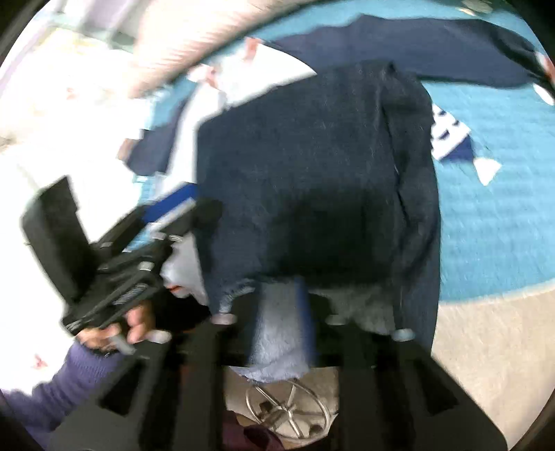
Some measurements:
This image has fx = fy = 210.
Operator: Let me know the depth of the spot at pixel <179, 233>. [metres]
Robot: Depth: 0.158 m.
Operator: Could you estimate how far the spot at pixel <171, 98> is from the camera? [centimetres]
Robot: Estimated at 56.1 cm.
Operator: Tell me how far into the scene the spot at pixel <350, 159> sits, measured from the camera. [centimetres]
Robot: It's about 17.0 cm away.
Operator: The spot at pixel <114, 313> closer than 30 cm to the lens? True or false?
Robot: True
